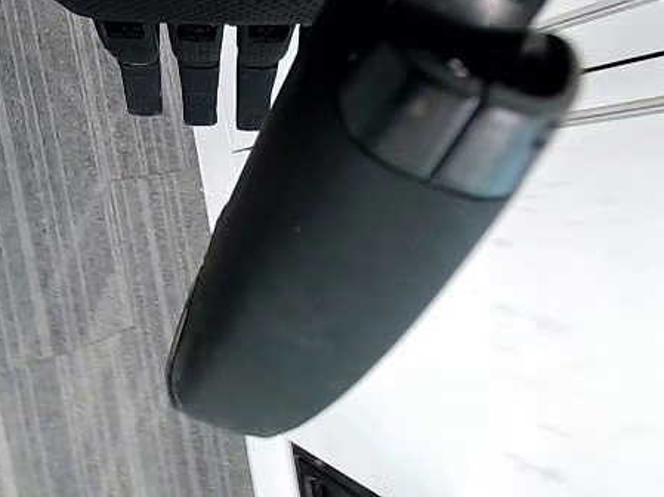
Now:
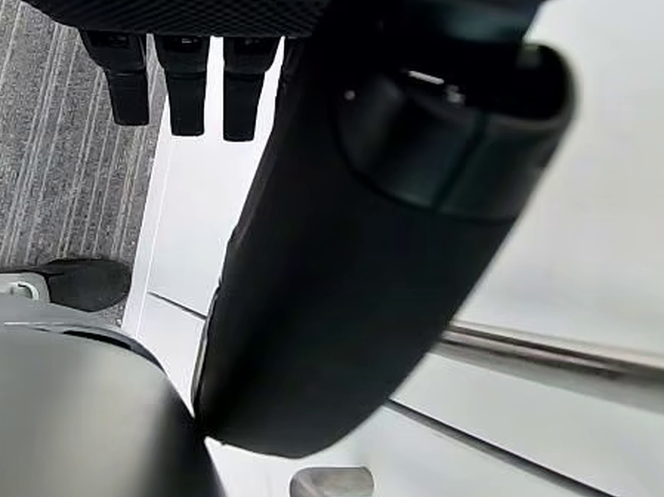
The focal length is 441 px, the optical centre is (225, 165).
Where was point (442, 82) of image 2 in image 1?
on the gripper
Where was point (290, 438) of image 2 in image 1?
on the gripper
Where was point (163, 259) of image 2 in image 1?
hidden
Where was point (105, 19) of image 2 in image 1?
on the gripper
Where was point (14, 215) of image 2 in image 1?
[99, 129]
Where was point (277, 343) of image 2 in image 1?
on the gripper
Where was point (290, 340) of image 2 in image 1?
on the gripper
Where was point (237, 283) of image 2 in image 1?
on the gripper
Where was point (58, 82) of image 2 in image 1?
out of view
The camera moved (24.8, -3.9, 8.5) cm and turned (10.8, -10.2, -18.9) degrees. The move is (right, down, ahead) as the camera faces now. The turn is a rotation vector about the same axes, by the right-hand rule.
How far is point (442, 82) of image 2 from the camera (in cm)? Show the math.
Match in image 1: it moves with the camera, so can't triangulate
Depth by eye: about 4.5 cm
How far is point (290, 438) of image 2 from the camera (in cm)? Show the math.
Match in image 1: it moves with the camera, so can't triangulate
Depth by eye: about 7.9 cm
